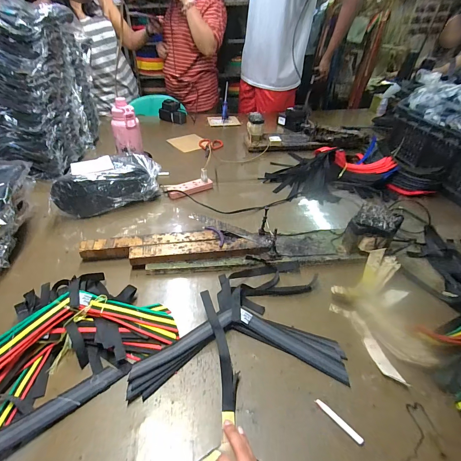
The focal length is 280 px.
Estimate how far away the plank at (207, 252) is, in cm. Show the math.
Endpoints: (128, 258), (267, 244)
True size: about 31.7 cm
Size in the image = sqrt((267 - 128)^2 + (258 - 244)^2) = 140 px
Depth = focal length * true size / size in the image = 280 * 31.7 / 140 = 63.4 cm
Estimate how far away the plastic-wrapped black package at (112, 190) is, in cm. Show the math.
Endpoints: (51, 201), (160, 169)
True size: about 33.0 cm
Size in the image = sqrt((160 - 51)^2 + (201 - 169)^2) = 114 px
Depth = focal length * true size / size in the image = 280 * 33.0 / 114 = 81.1 cm
